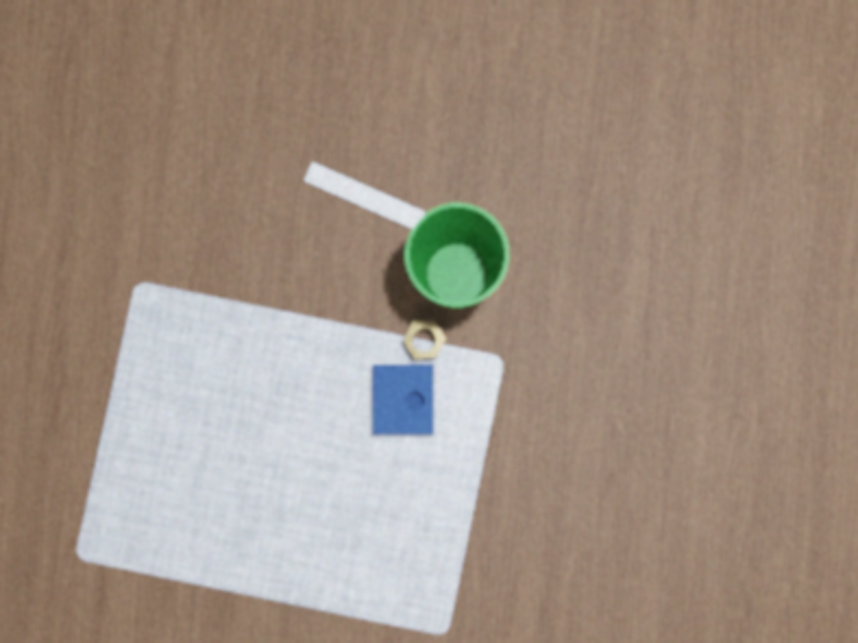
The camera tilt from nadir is 7°.
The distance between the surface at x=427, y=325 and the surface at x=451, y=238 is 79 millimeters.
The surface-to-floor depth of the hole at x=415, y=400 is 10 millimeters.
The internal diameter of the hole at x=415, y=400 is 17 millimeters.
